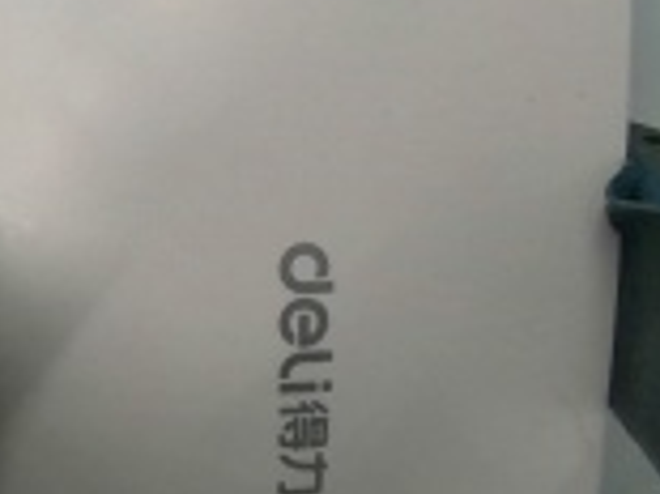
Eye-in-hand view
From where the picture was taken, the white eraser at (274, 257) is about 4 inches away.
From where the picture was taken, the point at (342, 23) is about 4 inches away.
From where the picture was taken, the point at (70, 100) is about 4 inches away.
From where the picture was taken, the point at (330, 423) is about 4 inches away.
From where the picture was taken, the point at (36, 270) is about 4 inches away.
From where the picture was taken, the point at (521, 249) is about 4 inches away.
